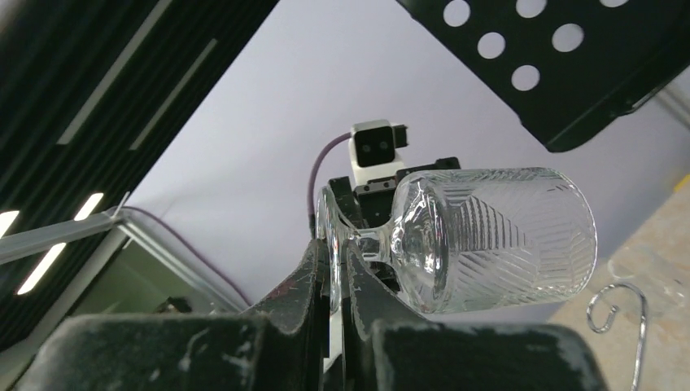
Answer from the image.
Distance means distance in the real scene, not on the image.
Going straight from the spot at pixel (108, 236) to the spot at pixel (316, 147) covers 3.645 m.
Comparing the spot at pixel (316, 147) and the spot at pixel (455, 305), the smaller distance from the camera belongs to the spot at pixel (455, 305).
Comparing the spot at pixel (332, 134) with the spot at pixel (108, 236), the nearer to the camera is the spot at pixel (332, 134).
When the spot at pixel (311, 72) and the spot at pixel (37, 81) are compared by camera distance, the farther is the spot at pixel (37, 81).
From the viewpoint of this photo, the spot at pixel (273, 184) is 0.828 m away.
